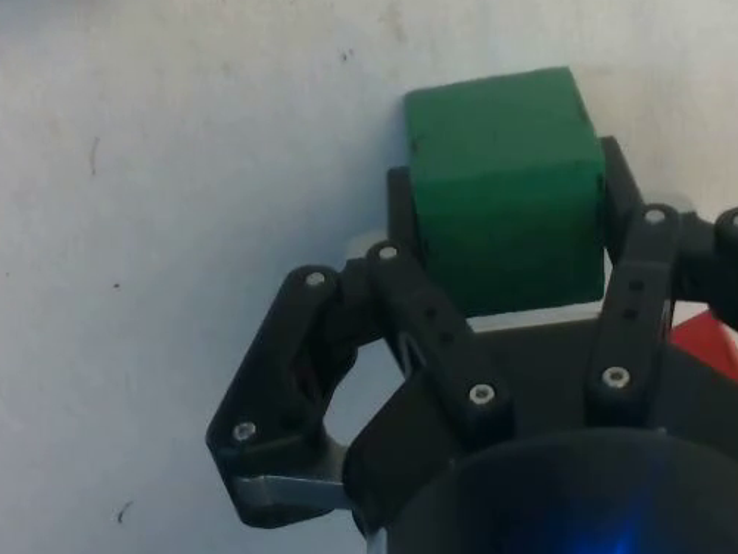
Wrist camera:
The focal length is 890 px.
Operator: In terms of distance from the camera, does the spot at pixel (569, 21) exceed the spot at pixel (87, 444)?
Robot: nope
Operator: Estimate how far the spot at pixel (6, 162) lies from the spot at pixel (87, 444) in the physical scene. [m]
Robot: 0.127 m
Operator: how far is the spot at pixel (398, 133) from the spot at pixel (117, 457) in real life
[m]
Robot: 0.181 m
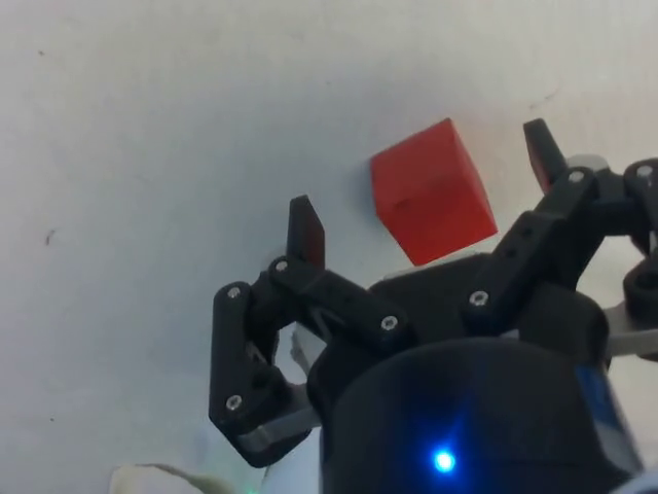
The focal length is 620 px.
Operator: In terms of distance from the camera, does the spot at pixel (195, 294) exceed the spot at pixel (440, 63)?
Robot: yep
Operator: Estimate how far the spot at pixel (637, 21) lies from the red block at (431, 192) in the physical scene. [m]
Robot: 0.128 m
Operator: how far is the spot at pixel (440, 63) from the spot at pixel (612, 61) in real life
[m]
Robot: 0.087 m
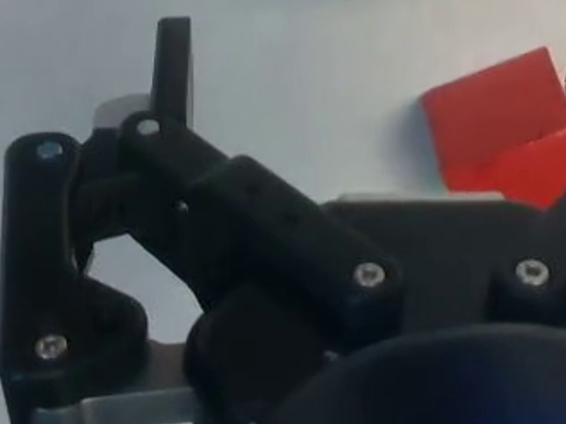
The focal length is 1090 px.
Operator: Estimate how far the red block at (505, 124) lies from the spot at pixel (522, 181) in the physical scene. [m]
Robot: 0.021 m
Operator: how far is the spot at pixel (85, 22) from the spot at pixel (464, 170) in real life
[m]
Robot: 0.147 m
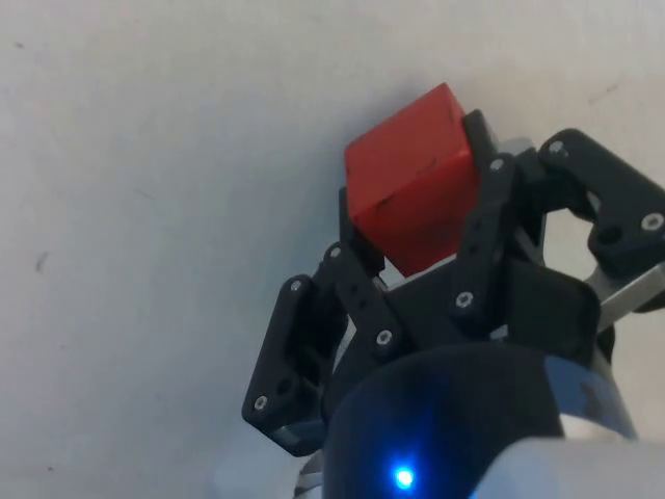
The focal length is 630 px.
Operator: Estimate how far the spot at pixel (223, 414) lies from the spot at pixel (166, 114) in the physical scene. [m]
Robot: 0.229 m
Operator: how far is the spot at pixel (73, 472) from the spot at pixel (275, 35) in real life
[m]
Robot: 0.379 m
